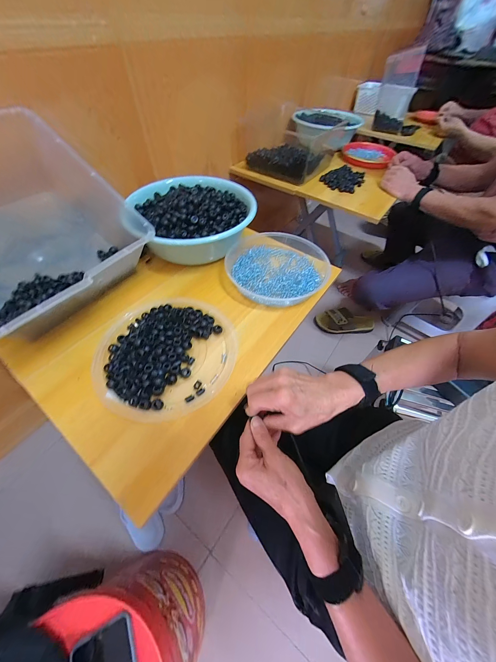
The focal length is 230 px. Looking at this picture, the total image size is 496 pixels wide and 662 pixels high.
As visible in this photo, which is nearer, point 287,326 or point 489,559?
point 489,559

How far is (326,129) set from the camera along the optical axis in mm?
890

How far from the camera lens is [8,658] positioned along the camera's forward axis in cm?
29.5

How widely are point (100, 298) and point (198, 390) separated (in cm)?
31.0

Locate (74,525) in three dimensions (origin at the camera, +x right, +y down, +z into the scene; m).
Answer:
(-0.531, 0.595, 0.699)

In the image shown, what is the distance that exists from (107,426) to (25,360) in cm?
22.5

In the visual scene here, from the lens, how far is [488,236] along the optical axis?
26.33 inches

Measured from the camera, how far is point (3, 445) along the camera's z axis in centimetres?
72.8

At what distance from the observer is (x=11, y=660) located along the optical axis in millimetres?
296

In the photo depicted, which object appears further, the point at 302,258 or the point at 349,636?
the point at 302,258

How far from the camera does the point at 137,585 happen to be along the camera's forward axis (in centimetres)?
40.8

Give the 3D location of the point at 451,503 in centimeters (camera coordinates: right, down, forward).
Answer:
(17.2, 14.6, 19.2)

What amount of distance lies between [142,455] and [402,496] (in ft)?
1.072

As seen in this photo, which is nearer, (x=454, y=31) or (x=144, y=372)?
(x=144, y=372)

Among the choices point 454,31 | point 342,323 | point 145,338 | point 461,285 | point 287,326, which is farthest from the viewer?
point 454,31

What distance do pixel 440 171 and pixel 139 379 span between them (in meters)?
1.122

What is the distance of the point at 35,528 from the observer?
0.685m

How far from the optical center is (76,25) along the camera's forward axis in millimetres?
417

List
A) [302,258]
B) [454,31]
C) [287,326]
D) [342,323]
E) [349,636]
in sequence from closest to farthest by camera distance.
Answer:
[349,636]
[287,326]
[302,258]
[342,323]
[454,31]

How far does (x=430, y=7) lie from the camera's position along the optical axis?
1390 millimetres

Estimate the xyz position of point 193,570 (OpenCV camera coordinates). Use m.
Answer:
(-0.141, 0.625, 0.595)

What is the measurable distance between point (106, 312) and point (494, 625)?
1.961 ft
